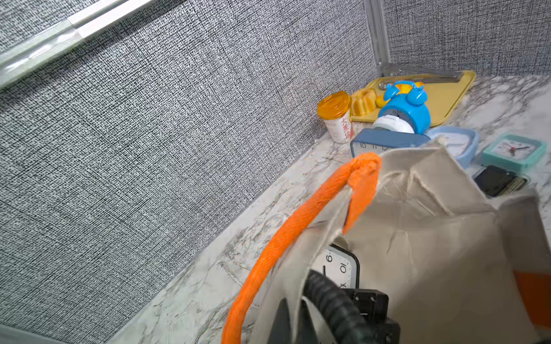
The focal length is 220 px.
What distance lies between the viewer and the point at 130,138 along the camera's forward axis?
19.52 inches

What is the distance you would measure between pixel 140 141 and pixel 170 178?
0.097 m

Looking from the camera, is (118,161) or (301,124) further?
(301,124)

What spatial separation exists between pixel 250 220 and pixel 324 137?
1.042ft

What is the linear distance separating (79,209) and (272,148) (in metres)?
0.468

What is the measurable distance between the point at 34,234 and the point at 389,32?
1.042 metres

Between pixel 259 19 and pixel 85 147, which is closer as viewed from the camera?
pixel 85 147

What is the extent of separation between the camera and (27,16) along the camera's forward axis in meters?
0.386

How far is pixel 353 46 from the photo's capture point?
0.752 meters

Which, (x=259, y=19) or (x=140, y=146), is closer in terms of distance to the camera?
(x=140, y=146)

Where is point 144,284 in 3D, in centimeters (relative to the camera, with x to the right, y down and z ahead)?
(-33.4, 27.2, 57.4)

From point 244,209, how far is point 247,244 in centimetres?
12.1

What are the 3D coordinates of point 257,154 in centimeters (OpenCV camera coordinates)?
(-4.9, -4.6, 65.9)

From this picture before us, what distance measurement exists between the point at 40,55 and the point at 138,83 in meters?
0.132

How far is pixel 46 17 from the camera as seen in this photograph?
0.396 m

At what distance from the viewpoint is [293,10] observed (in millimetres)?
610

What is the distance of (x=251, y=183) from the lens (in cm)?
66.8

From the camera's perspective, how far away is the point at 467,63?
1.991 ft

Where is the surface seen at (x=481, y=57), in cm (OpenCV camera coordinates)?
(55.6, -28.9, 57.6)

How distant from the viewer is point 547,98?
0.407 m

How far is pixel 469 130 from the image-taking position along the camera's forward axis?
1.325 feet
